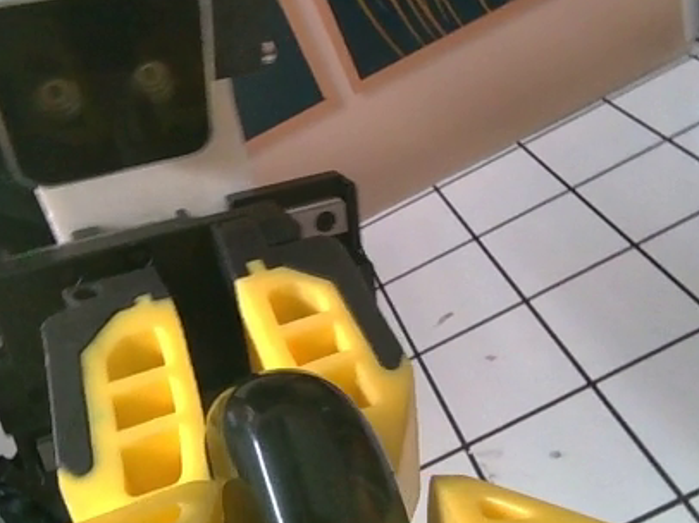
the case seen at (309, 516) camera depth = 79 mm
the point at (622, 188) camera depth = 625 mm
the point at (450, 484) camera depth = 86 mm
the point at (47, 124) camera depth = 126 mm
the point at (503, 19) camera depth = 742 mm
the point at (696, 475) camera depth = 420 mm
